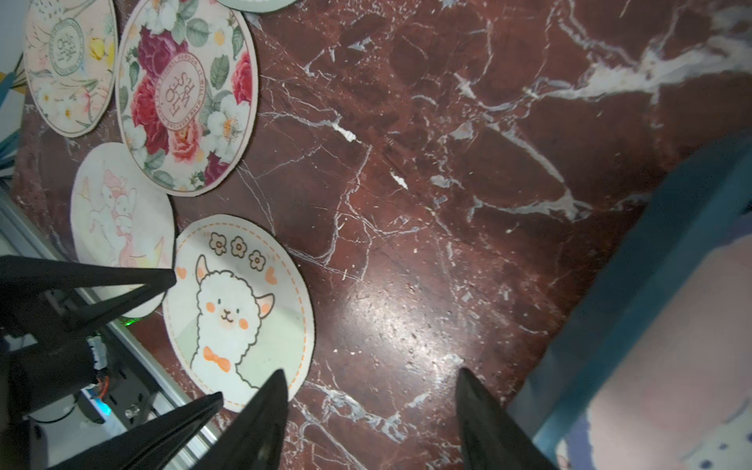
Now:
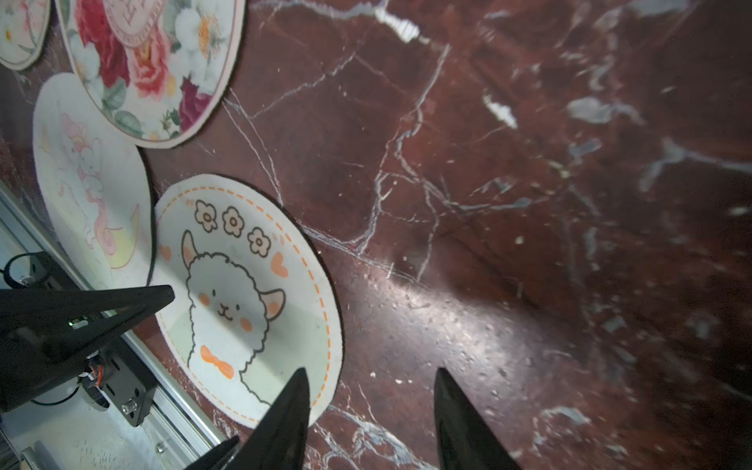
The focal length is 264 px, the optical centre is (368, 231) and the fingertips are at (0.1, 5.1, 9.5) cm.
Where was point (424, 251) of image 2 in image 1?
[364, 260]
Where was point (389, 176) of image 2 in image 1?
[342, 215]
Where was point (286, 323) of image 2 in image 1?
[274, 319]
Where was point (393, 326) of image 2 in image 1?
[348, 313]
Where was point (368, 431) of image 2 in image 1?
[333, 397]
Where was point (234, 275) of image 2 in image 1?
[236, 286]
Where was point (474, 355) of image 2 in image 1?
[397, 326]
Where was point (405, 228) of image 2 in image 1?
[353, 247]
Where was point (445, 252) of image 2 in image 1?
[376, 260]
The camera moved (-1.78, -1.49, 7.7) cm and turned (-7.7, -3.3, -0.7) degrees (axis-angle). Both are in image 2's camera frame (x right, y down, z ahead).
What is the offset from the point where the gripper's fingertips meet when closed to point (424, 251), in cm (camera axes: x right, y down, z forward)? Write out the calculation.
In image 1: (364, 260)
Lens distortion: small
With the camera's turn undone = (364, 260) rotated by (7.7, 3.3, 0.7) degrees = (379, 224)
Parallax in x = 379 - 424 = -45 px
Pixels from centre = 379 - 368 = 11 px
Depth = (focal length × move right - pixels from centre × move ahead) / parallax = (264 × (-1.78) - 11 × 7.7) / (-45) = (-469.92 - 84.7) / (-45) = -554.62 / (-45) = 12.3 cm
Right of the camera = (x - centre x) × depth / focal length = (424 - 368) × 12.3 / 264 = 2.6 cm
Down from the camera = (y - centre y) × depth / focal length = (251 - 231) × 12.3 / 264 = 0.9 cm
Offset = (right, down, depth) - fingertips = (2.6, 0.9, 12.3) - (0.1, 5.1, 9.5) = (2.5, -4.2, 2.8) cm
Between the fingers? no
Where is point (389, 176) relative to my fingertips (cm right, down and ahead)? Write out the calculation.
In image 1: (342, 215)
Lens distortion: small
With the camera's turn undone = (342, 215) rotated by (7.7, 3.3, 0.7) degrees = (357, 179)
Parallax in x = 357 - 389 = -32 px
Pixels from centre = 357 - 368 = -11 px
Depth = (focal length × move right - pixels from centre × move ahead) / parallax = (264 × (-1.78) - (-11) × 7.7) / (-32) = (-469.92 - (-84.7)) / (-32) = -385.22 / (-32) = 12.0 cm
Right of the camera ≈ 0.9 cm
Down from the camera ≈ -2.3 cm
Offset = (right, down, depth) - fingertips = (0.9, -2.3, 12.0) - (0.1, 5.1, 9.5) = (0.8, -7.4, 2.5) cm
Between the fingers? no
